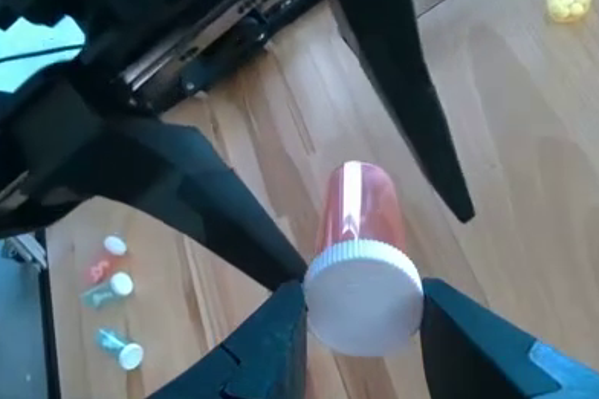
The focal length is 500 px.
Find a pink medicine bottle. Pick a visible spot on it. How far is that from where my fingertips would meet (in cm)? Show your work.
Where the fingertips would meet: pixel (368, 300), depth ≈ 10.9 cm
Pink medicine bottle: pixel (362, 283), depth ≈ 10.1 cm
Ahead = object depth - fingertip depth = 10.1 - 10.9 = -0.8 cm
Right of the fingertips ≈ -0.2 cm
Down from the fingertips ≈ -0.5 cm
Distance = √(ahead² + right² + down²) = √((-0.8)² + (-0.2)² + (-0.5)²) = 1.0 cm
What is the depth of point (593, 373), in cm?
6.5
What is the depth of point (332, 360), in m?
0.447
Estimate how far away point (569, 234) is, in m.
0.251
